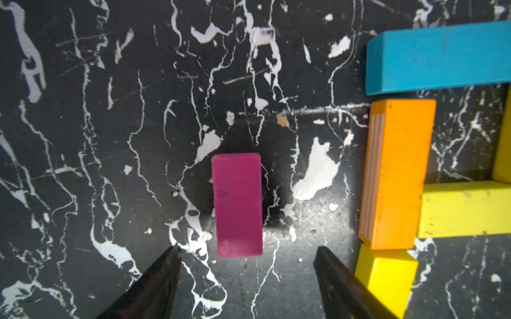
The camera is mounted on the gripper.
Forward gap along the approach axis between gripper tips and the orange block at (402,120)?
0.036m
Figure out if the end effector must move up or down in its own image frame to point at the pink block at (237,168).
up
How much space is there between your fingertips and the yellow block at (456,216)?
0.130m
How far above or below the gripper's pointing line is the orange block at (402,120) in the wrist camera image?
up: 0.060m
How far ahead of the fingertips is the pink block at (237,168), measured along the gripper's pointing direction?
0.027m
